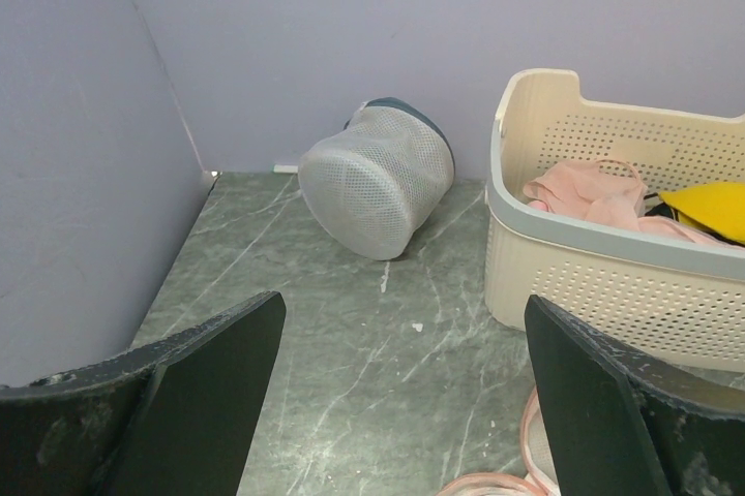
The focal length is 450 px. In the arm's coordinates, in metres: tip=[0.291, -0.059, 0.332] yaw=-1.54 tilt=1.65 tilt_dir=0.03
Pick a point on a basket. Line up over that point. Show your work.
Basket: pixel (723, 309)
Where the gripper would land: below the picture
Offset right in the picture ≈ 0.276 m
Offset up in the picture ≈ 0.145 m
Picture right, in the arm's axes = (cos(yaw), sin(yaw)) = (cos(-1.54), sin(-1.54)) = (0.031, -1.000)
Picture up, in the arm's axes = (-sin(yaw), cos(yaw)) = (1.000, 0.031)
Move = offset right × picture right + offset up × picture up = 0.276 × (0.031, -1.000) + 0.145 × (1.000, 0.031) = (0.154, -0.272) m
New position = tip + move = (0.291, -0.059) + (0.154, -0.272) = (0.445, -0.331) m
Distance to move = √(0.154² + (-0.272)²) = 0.313 m
Already lined up (within 0.02 m)? 0.313 ≥ 0.02, so no
